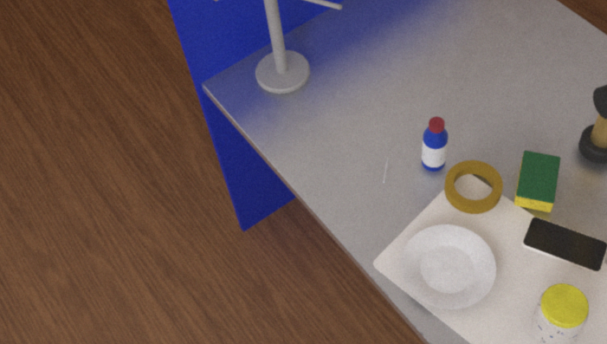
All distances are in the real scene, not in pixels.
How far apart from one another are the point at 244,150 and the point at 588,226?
90.7cm

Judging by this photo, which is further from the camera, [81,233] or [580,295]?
[81,233]

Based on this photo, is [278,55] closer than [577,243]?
No

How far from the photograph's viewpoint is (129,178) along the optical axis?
239.3cm

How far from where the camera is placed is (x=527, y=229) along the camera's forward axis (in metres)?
1.398

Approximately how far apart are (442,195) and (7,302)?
138.4 centimetres

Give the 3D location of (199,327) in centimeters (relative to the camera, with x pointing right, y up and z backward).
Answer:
(-28.9, -43.3, -208.4)

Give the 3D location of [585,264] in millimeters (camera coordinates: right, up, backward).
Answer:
(509, -167, -1347)

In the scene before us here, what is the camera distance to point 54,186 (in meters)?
2.404

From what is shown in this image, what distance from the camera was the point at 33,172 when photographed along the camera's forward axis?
2443 mm

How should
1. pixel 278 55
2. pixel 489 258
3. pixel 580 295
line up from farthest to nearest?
pixel 278 55
pixel 489 258
pixel 580 295

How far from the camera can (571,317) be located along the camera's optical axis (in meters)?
1.201

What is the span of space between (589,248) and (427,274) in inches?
11.78

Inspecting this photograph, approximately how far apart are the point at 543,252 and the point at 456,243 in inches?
6.15

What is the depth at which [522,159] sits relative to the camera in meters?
1.451

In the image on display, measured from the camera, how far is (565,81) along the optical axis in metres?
1.599

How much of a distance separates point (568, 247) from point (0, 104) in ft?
6.668

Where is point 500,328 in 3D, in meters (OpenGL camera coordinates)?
(0.343, -0.273, -1.304)

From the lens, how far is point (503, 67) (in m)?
1.638

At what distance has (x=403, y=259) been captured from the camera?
4.516 feet

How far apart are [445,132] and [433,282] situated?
0.939ft

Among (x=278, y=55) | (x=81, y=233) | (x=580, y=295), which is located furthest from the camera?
(x=81, y=233)
